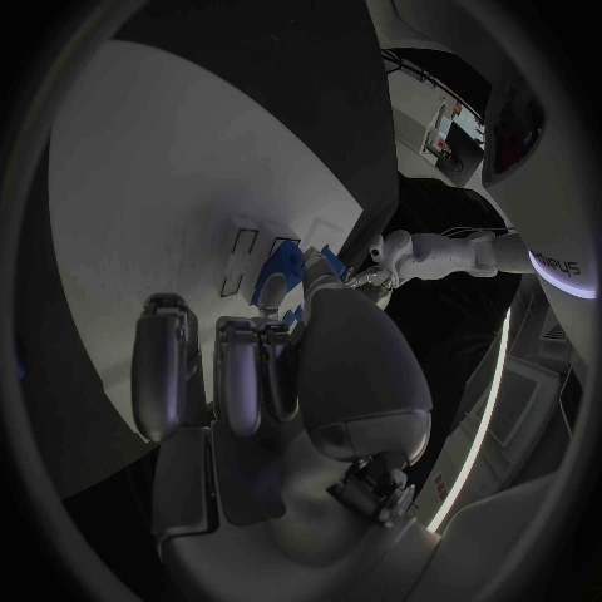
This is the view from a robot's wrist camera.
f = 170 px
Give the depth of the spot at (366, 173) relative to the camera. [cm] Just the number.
22.9
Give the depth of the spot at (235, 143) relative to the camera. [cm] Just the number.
8.1
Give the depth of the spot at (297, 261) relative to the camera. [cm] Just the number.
15.6
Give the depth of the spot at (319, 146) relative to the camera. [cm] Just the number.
13.0
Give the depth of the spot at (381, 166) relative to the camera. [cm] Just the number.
25.2
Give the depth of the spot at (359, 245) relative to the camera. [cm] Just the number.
46.0
